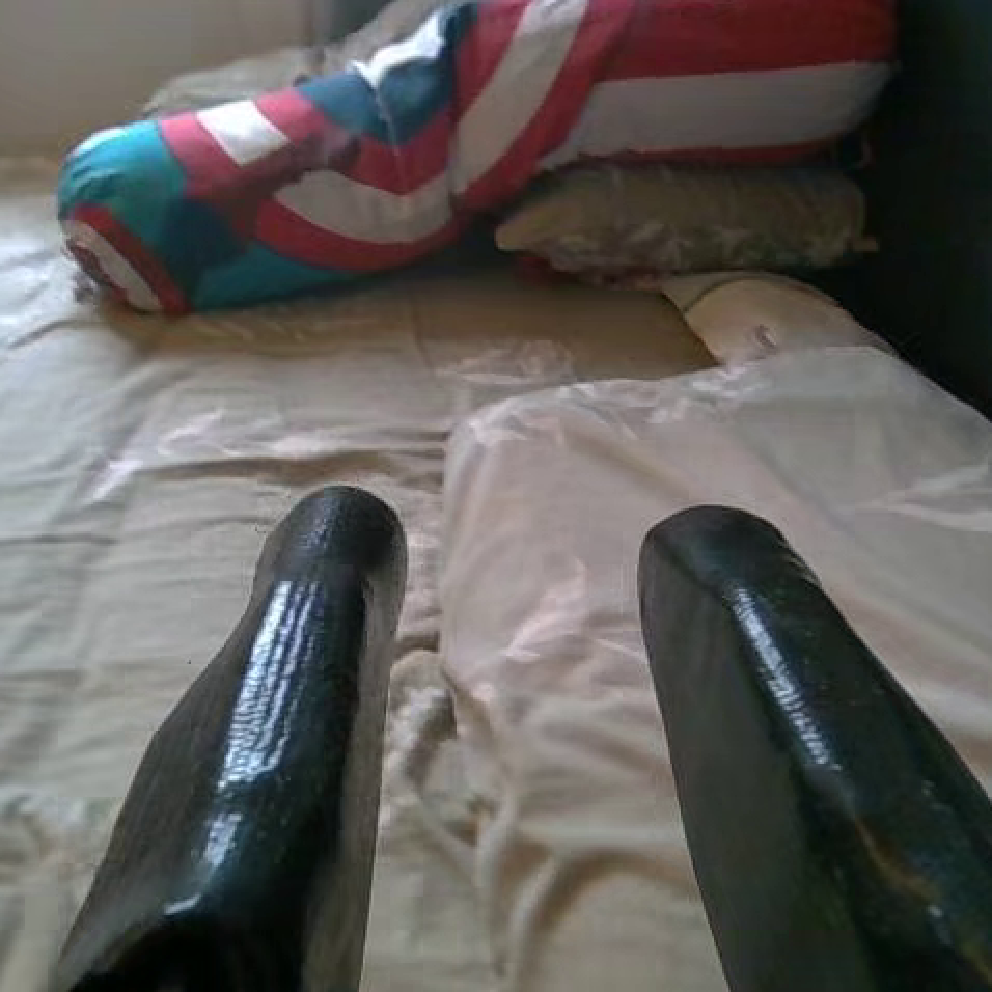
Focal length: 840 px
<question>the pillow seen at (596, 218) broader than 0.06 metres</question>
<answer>Yes</answer>
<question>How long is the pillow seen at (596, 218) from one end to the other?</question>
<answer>~0.411 metres</answer>
